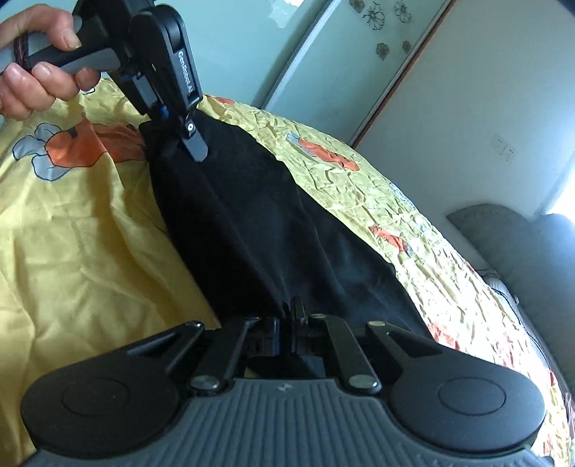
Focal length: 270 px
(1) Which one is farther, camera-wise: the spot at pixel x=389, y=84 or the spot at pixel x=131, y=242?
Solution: The spot at pixel x=389, y=84.
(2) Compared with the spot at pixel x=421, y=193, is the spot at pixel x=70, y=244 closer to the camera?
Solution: Yes.
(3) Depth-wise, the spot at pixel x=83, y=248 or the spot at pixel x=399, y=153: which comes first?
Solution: The spot at pixel x=83, y=248.
